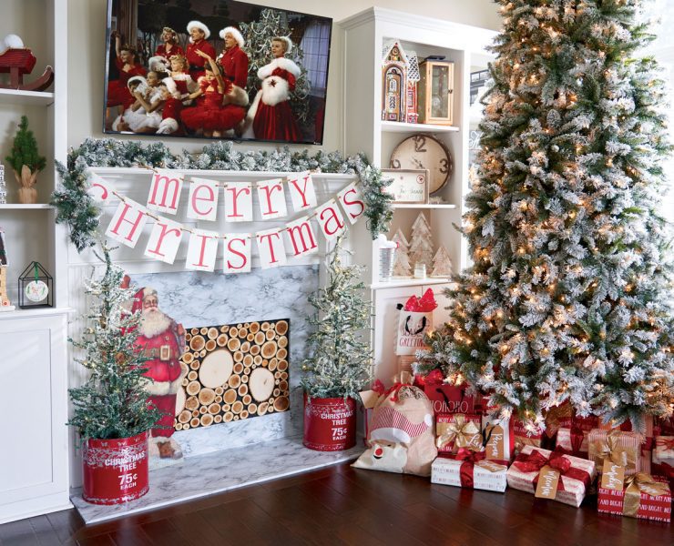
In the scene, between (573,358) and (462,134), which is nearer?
(573,358)

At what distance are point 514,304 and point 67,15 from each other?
7.99 ft

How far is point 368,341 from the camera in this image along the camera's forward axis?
3971mm

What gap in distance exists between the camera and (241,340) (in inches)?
150

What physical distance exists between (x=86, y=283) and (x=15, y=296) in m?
0.34

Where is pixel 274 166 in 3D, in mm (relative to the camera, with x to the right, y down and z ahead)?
(-320, -544, 3592)

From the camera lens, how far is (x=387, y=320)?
3988 millimetres

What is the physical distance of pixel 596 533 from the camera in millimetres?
2846

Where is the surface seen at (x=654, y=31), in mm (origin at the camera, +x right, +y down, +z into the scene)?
(1464, -1116, 3230)

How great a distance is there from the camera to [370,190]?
3.79m

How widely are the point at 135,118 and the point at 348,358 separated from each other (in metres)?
1.64

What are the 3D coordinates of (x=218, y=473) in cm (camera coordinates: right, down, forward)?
(-59, 99, 345)

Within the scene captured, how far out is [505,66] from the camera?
3455 mm

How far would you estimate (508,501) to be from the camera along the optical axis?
3145 mm

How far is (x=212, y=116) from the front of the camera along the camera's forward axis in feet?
11.5

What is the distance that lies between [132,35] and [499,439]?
257cm

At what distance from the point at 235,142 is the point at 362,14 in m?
0.99

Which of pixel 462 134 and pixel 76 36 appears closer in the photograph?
pixel 76 36

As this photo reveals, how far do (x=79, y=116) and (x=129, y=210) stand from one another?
0.51m

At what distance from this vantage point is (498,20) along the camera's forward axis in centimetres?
462

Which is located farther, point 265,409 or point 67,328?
point 265,409
